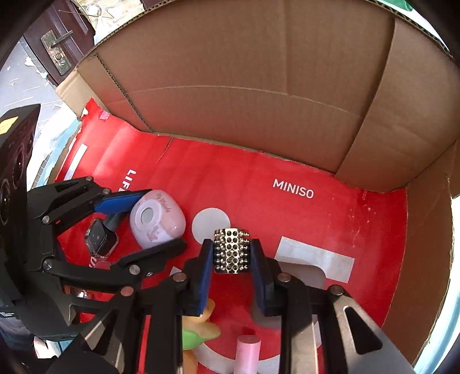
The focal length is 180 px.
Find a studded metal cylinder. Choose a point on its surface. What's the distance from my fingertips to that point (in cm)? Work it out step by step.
Where the fingertips would meet: at (231, 248), depth: about 12.9 cm
Studded metal cylinder: at (231, 251), depth: about 11.2 cm
Forward = object depth - fingertip depth = 11.2 - 12.9 = -1.7 cm
Right of the fingertips: about 0.0 cm
Down from the fingertips: about -0.3 cm
Total distance = sqrt(forward^2 + right^2 + down^2) = sqrt((-1.7)^2 + 0.0^2 + (-0.3)^2) = 1.7 cm
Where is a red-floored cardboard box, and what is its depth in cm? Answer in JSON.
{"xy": [316, 121], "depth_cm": 9.3}
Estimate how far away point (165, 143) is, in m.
0.183
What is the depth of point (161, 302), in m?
0.060
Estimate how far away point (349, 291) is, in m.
0.100
